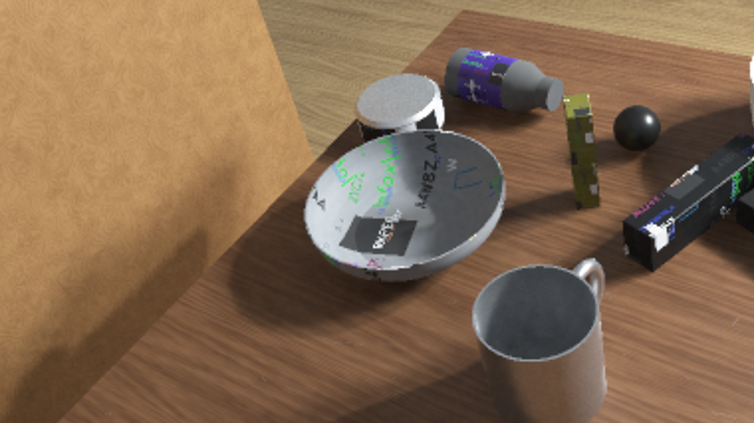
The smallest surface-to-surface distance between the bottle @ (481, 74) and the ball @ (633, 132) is 6.7 cm.
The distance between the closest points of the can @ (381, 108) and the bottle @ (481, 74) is 0.8 cm.
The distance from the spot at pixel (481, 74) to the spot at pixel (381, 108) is 9.9 cm.
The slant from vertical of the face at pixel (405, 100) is 90°.
